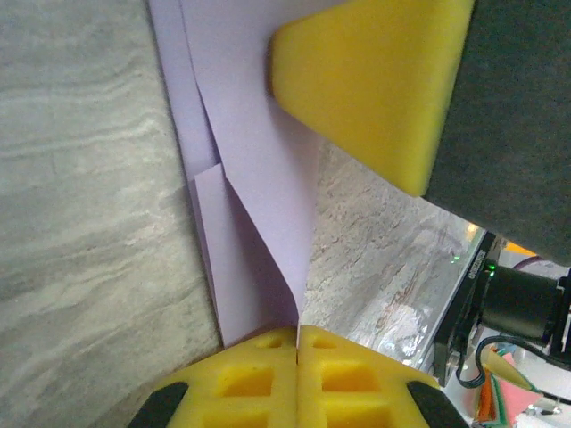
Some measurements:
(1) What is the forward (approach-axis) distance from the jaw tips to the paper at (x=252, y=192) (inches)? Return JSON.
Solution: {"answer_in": 0.2}
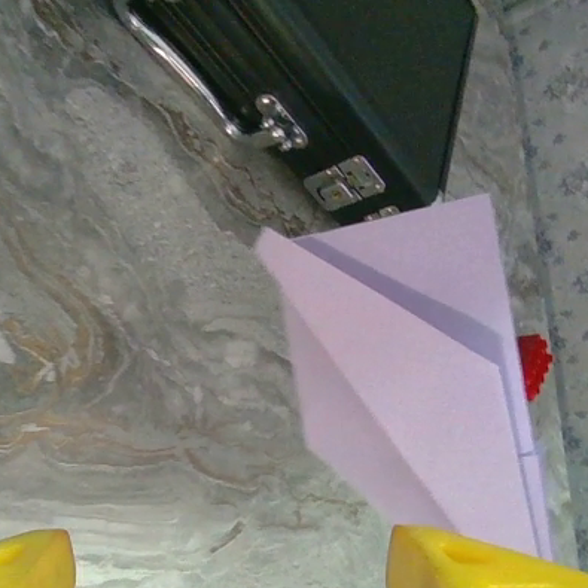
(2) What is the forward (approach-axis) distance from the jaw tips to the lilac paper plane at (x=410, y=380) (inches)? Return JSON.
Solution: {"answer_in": 5.0}
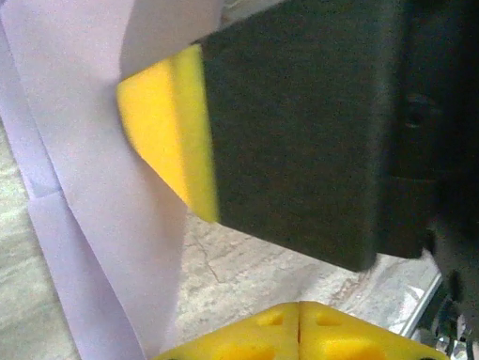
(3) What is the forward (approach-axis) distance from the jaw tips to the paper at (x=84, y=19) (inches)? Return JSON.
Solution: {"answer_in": 0.9}
